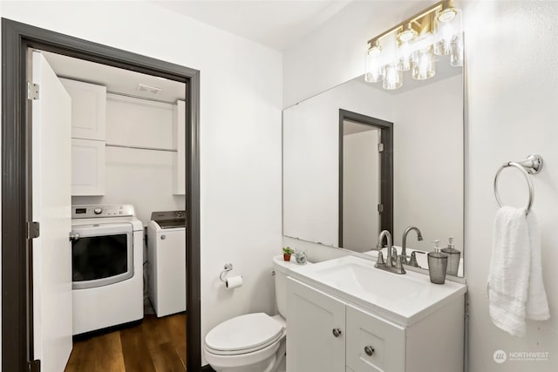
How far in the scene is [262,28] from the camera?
189 cm

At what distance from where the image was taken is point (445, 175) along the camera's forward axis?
1.24 metres

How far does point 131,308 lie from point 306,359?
1.92 meters

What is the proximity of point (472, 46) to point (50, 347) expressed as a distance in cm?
266

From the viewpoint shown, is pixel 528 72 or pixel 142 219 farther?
pixel 142 219

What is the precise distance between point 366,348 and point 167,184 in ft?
9.68

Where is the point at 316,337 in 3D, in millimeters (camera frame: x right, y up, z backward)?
(172, -705, -1232)

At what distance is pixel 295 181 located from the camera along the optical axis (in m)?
2.11

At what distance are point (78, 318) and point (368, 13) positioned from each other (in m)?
3.11

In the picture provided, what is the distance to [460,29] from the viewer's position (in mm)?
1154

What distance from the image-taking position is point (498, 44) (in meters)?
1.05

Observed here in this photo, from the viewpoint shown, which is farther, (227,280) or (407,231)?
(227,280)

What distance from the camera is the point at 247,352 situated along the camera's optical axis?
149cm

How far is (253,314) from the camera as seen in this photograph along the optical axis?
6.10ft

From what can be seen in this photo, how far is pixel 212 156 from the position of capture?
187 centimetres

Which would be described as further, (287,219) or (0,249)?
(287,219)

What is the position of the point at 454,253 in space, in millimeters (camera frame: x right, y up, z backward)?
(780, -302, -1178)

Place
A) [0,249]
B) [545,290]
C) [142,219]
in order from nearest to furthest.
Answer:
[545,290], [0,249], [142,219]

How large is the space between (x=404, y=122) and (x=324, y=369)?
4.18 feet

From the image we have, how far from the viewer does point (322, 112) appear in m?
1.88

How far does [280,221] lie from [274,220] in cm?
6

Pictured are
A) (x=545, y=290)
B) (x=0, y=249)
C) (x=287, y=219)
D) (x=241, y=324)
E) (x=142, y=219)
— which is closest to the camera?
(x=545, y=290)

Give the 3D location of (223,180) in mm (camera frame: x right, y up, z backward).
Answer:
(-400, 38, -1917)
